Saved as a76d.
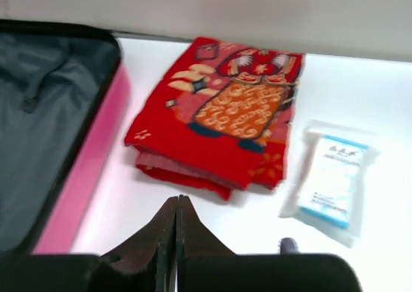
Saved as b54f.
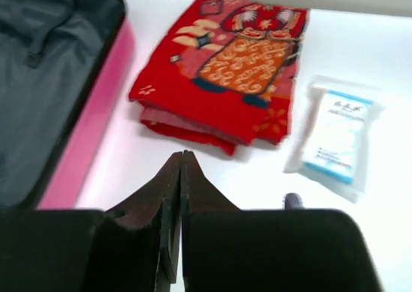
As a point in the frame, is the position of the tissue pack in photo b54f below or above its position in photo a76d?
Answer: above
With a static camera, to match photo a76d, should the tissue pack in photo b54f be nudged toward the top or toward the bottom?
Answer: toward the bottom
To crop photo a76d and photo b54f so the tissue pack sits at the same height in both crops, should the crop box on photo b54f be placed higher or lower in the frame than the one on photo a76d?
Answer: higher
